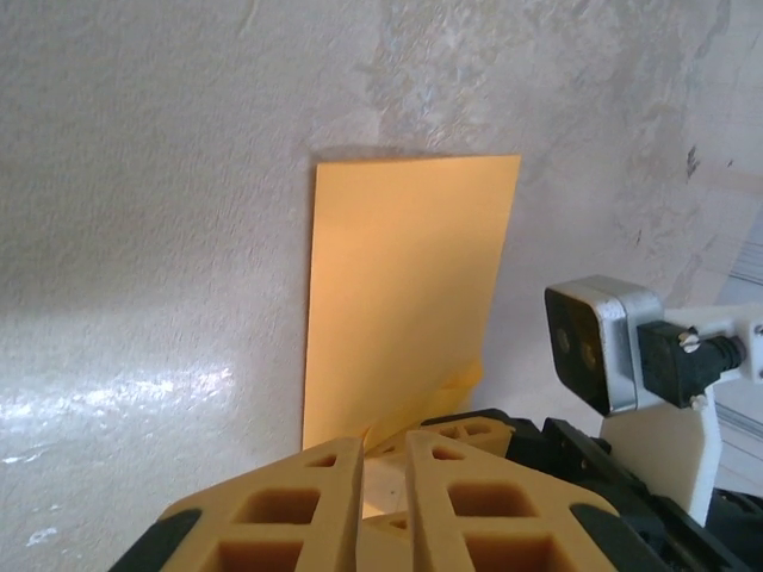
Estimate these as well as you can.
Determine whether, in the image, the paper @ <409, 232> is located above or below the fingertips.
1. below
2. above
2
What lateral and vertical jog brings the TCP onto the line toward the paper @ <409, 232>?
1.0cm to the right and 1.8cm up
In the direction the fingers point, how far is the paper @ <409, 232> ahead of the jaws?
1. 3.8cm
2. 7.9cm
2
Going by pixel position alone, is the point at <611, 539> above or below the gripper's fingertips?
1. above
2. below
2
